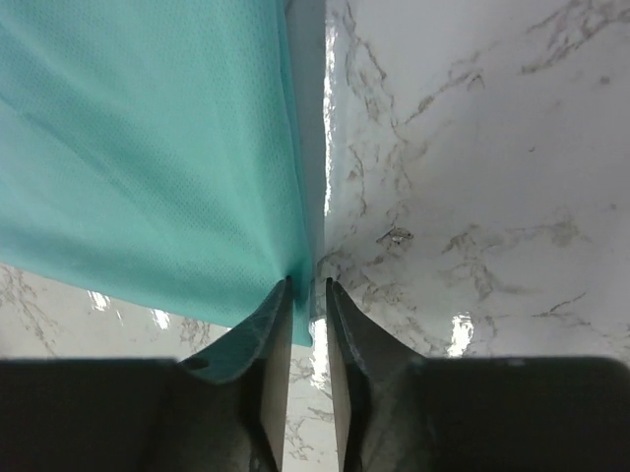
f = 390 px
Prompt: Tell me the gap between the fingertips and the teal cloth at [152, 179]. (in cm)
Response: 8 cm

